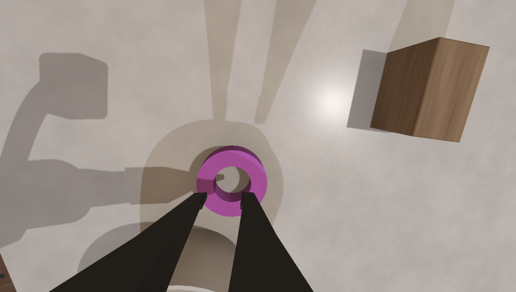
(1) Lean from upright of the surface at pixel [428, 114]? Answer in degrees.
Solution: 90°
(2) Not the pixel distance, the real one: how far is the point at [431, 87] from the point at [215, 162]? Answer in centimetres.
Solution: 16.6 centimeters
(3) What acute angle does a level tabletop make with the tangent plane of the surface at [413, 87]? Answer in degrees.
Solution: 90°
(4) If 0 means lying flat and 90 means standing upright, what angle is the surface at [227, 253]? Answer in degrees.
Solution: 79°
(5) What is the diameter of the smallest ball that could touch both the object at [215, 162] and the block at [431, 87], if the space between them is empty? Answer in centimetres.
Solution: 10.7 centimeters
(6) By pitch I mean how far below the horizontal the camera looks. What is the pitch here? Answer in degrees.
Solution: 77°
